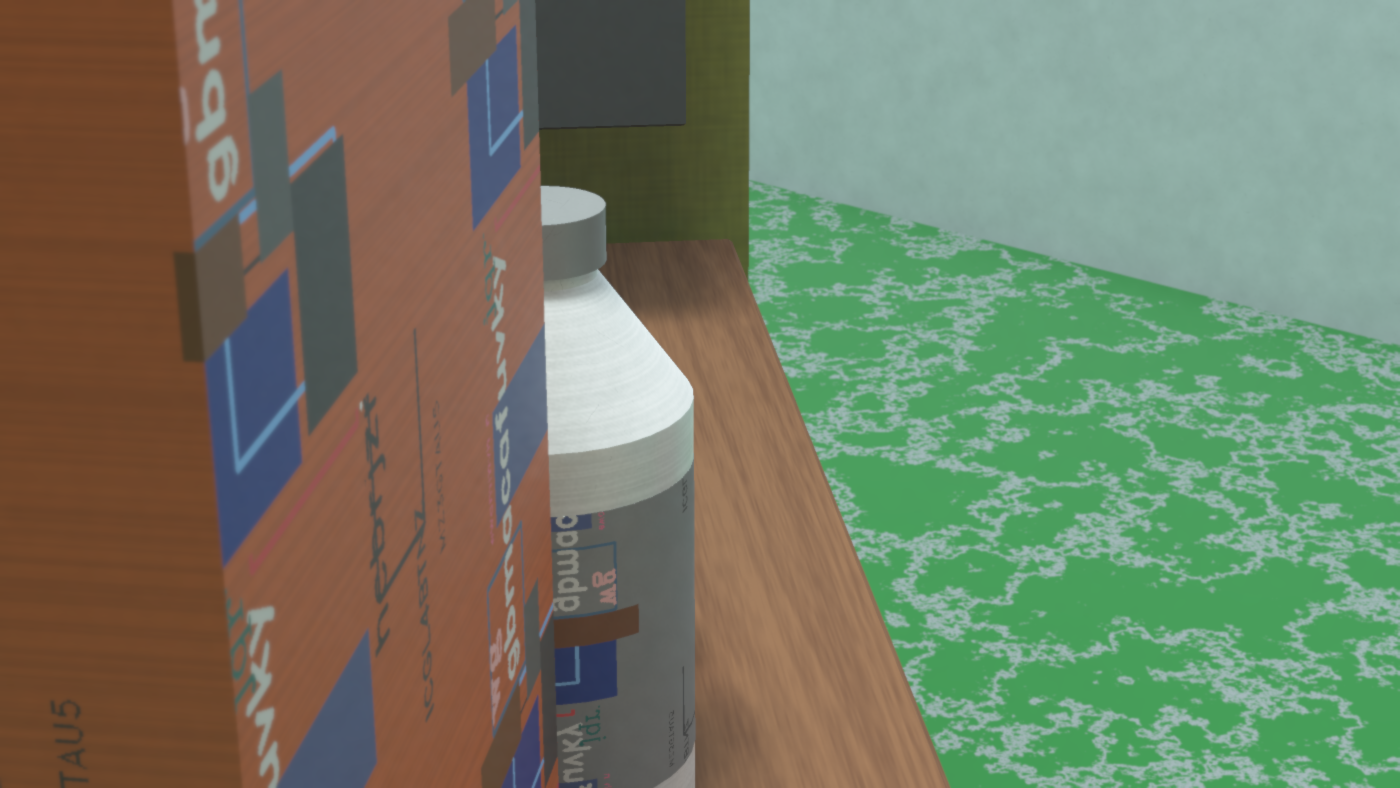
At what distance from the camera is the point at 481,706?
1.430ft

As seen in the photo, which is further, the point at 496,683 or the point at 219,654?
the point at 496,683

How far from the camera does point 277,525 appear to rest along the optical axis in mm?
306

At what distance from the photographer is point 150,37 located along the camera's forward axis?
0.26 metres

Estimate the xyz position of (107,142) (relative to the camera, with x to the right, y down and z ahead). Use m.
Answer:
(-0.068, -0.029, 0.266)

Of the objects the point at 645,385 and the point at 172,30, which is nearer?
the point at 172,30

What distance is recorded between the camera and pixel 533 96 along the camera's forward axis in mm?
456

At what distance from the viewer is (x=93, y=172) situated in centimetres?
26.8

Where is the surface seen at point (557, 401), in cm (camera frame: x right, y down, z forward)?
(-3.2, 0.2, 51.3)

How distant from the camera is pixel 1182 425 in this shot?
2.89 meters

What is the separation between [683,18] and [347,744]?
50.8cm

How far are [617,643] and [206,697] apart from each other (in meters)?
0.24

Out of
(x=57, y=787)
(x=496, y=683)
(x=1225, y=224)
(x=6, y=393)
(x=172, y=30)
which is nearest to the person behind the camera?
(x=172, y=30)

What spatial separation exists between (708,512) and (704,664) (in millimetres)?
100

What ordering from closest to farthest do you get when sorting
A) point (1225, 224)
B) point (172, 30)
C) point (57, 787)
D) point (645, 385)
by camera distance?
point (172, 30), point (57, 787), point (645, 385), point (1225, 224)

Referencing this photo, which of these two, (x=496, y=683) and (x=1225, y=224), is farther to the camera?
(x=1225, y=224)

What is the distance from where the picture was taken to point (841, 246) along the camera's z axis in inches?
139.96

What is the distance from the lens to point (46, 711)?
0.972ft

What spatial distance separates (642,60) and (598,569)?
336 mm

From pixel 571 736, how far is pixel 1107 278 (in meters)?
2.95

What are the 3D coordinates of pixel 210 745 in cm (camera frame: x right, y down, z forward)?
(-6.2, 4.5, 29.5)

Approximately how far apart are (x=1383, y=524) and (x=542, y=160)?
1845 mm

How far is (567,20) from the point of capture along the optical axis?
81.1 centimetres
